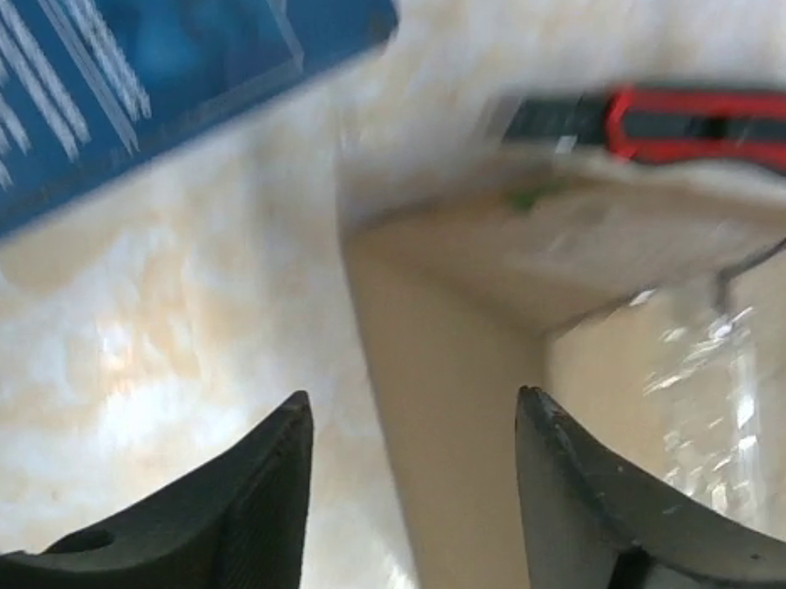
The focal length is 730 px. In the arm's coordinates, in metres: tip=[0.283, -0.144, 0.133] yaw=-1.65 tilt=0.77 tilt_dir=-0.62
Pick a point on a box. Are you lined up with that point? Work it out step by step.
Box: at (499, 276)
Going straight down, the gripper lands at: (271, 301)
Gap right in the image ≈ 0.038 m
Gap up in the image ≈ 0.019 m
Image right, in the arm's axes = (cos(yaw), sin(yaw)) = (cos(-1.65), sin(-1.65)) = (-0.079, -0.997)
Image up, in the arm's axes = (-sin(yaw), cos(yaw)) = (0.997, -0.079)
Move = gap right · image right + gap up · image up = 0.038 · (-0.079, -0.997) + 0.019 · (0.997, -0.079) = (0.016, -0.039) m
Goal = tip + move = (0.283, -0.144) + (0.016, -0.039) = (0.299, -0.183) m
Length of the move = √(0.016² + (-0.039)²) = 0.042 m
Lined up (within 0.02 m)? 0.042 ≥ 0.02, so no
